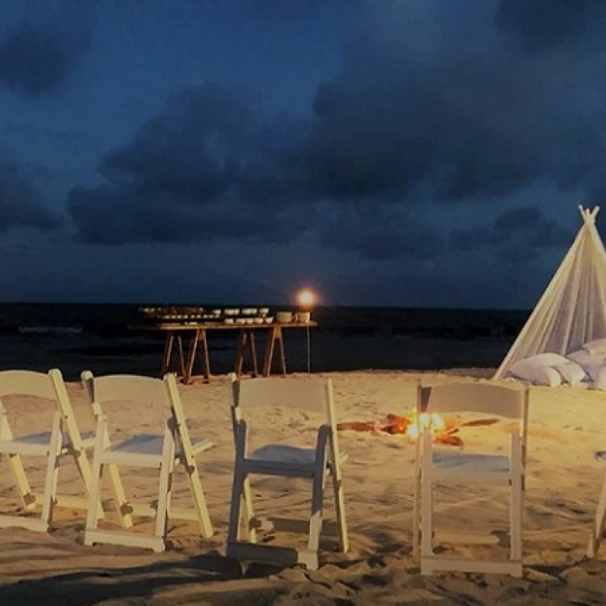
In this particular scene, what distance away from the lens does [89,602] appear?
2.91 meters

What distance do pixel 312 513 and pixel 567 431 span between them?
419 cm

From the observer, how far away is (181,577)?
3.21m

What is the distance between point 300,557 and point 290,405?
614 mm

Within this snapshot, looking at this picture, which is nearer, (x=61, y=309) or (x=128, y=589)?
(x=128, y=589)

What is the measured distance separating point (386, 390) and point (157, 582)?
7019 mm

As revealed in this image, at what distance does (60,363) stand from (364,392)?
9.13m

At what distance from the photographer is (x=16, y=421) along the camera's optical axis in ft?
24.6

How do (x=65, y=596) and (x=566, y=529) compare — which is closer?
(x=65, y=596)

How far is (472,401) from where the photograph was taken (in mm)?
3430

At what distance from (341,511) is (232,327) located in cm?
684

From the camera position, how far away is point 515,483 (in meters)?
3.31

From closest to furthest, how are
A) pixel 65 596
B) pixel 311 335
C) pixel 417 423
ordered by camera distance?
pixel 65 596
pixel 417 423
pixel 311 335

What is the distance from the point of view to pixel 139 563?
3.41 metres

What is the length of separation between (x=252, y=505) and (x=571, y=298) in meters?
7.15

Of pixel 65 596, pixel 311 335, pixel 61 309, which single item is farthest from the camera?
pixel 61 309

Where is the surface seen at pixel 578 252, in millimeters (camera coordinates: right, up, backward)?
(3394, 623, -10445)

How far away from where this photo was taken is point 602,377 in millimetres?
9867

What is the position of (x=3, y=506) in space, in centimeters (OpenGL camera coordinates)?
(-155, -106, -441)

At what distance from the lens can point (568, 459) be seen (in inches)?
232

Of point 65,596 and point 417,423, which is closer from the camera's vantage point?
point 65,596

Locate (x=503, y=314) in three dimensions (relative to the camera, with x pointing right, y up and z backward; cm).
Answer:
(1700, -99, -7200)

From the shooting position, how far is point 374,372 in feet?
42.2
